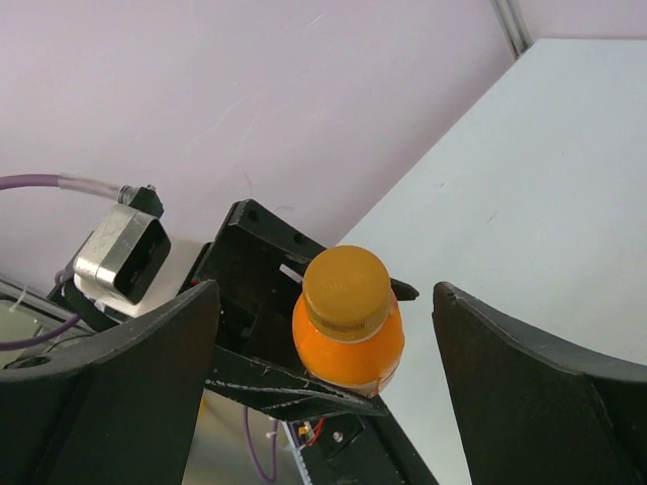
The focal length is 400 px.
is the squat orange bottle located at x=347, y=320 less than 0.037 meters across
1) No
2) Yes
1)
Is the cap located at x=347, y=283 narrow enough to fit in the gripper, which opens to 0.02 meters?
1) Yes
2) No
2)
